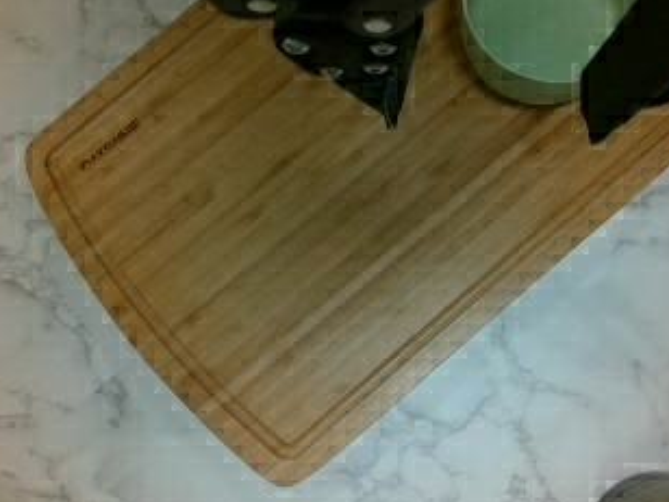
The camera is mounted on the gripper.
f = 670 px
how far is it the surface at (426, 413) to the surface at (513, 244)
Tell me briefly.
About 12.3 centimeters apart.
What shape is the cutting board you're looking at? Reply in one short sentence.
It is roughly rectangular with rounded corners and a slightly curved end.
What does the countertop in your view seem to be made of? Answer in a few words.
White marble with grey veins
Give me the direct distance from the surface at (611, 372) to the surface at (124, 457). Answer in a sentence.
The distance is about 32.1 centimeters.
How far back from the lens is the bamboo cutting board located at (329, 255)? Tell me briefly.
44.1 centimeters from the camera.
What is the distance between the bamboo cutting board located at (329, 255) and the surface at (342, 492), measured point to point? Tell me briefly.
Straight line: 15.2 centimeters.
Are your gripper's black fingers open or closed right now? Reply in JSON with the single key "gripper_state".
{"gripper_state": "open"}
